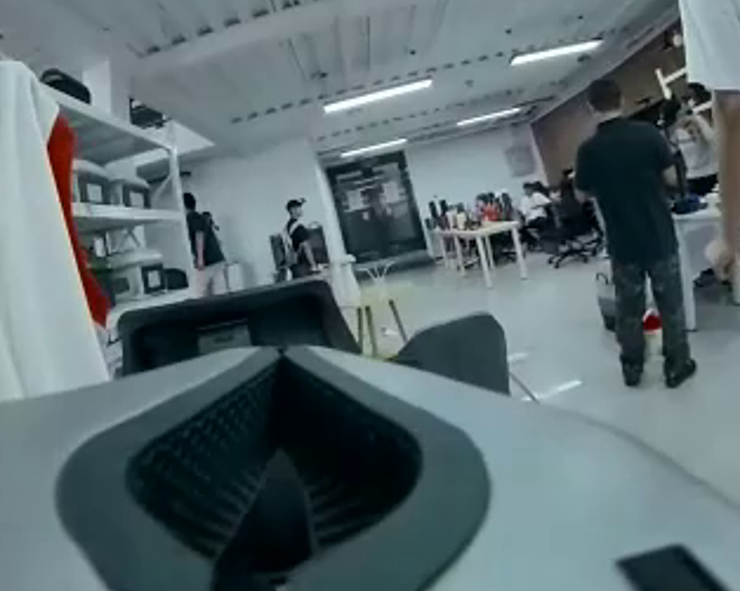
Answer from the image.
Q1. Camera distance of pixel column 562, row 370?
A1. Roughly 240.9 cm

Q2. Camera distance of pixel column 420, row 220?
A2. Roughly 542.6 cm

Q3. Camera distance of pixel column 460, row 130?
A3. Roughly 526.7 cm

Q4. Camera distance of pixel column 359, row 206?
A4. Roughly 530.5 cm

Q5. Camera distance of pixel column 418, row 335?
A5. Roughly 123.8 cm

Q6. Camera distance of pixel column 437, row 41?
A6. Roughly 321.7 cm

